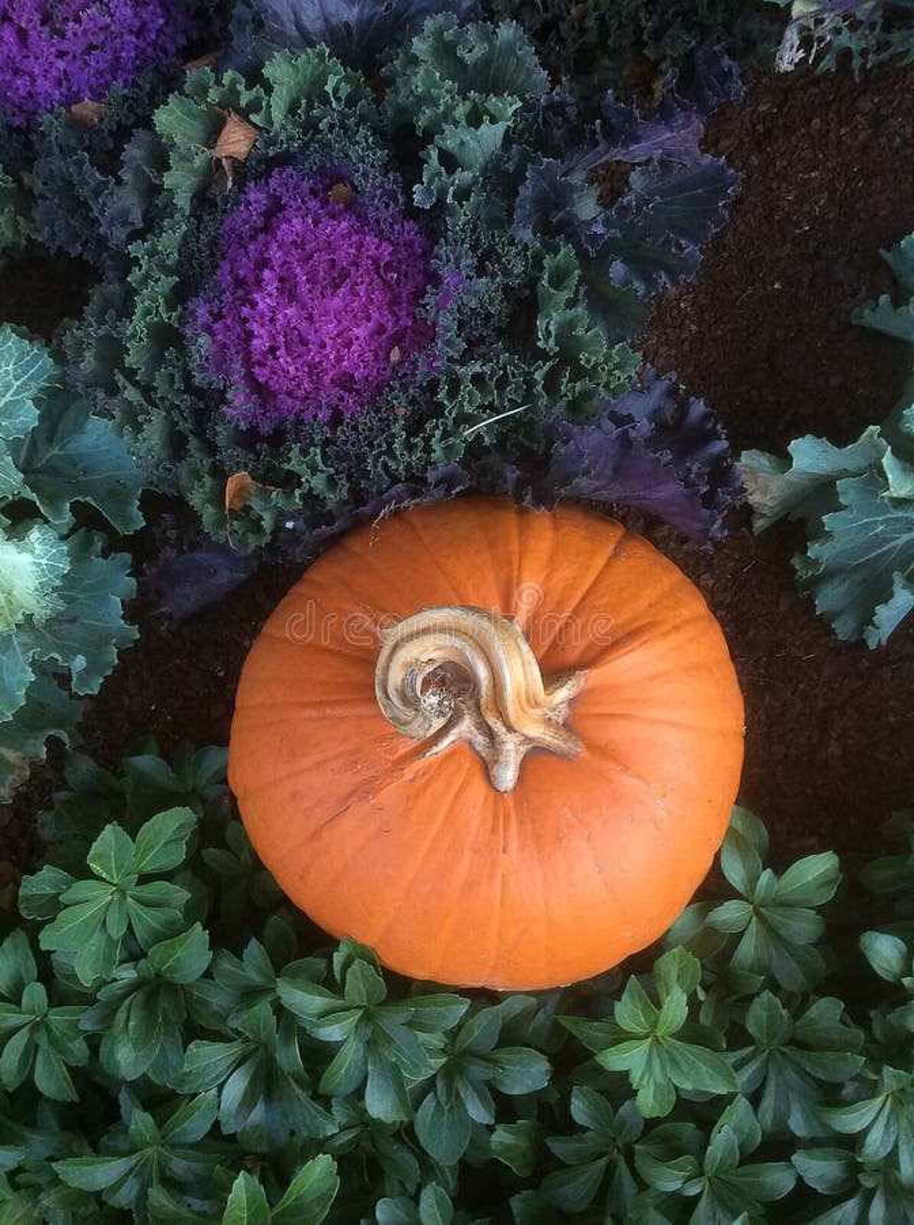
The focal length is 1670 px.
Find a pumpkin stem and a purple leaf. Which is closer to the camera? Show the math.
Pumpkin stem: pixel (475, 688), depth: about 81.4 cm
Purple leaf: pixel (645, 460), depth: about 90.0 cm
Comparison: 81.4 < 90.0
Closer: pumpkin stem
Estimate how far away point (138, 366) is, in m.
0.93
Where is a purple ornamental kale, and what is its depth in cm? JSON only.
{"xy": [310, 301], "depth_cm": 91.6}
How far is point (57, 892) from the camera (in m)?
0.87
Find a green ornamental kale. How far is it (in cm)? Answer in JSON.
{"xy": [408, 293], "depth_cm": 92.3}
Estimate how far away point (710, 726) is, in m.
0.88
